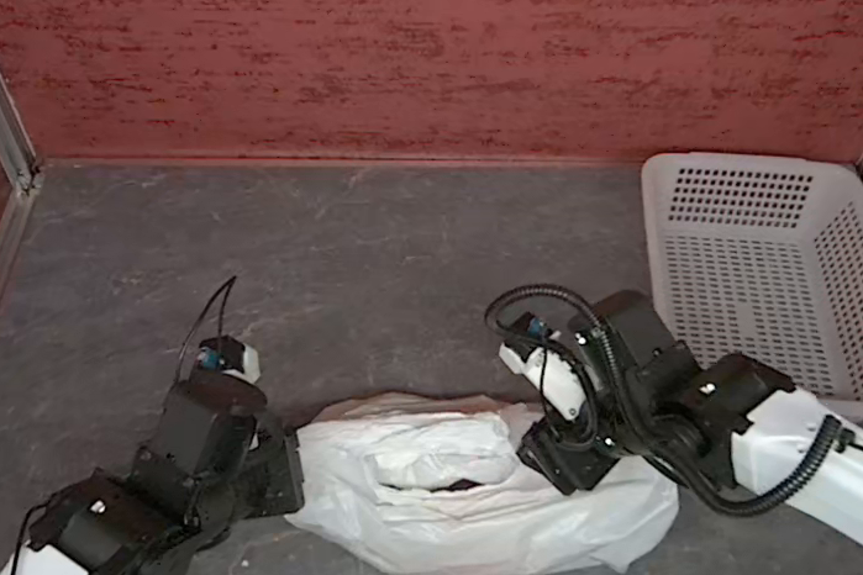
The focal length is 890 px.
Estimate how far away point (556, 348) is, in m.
0.763
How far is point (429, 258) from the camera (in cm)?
114.5
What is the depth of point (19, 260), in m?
1.150
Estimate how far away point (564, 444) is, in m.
0.752
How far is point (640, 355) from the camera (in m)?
0.658
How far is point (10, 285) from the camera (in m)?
1.131
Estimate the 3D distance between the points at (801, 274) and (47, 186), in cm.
100.1
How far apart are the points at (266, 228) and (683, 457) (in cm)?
70.8
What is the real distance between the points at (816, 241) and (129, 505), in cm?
91.1
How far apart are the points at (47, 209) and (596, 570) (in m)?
0.829
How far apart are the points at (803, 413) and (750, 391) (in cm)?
3.8
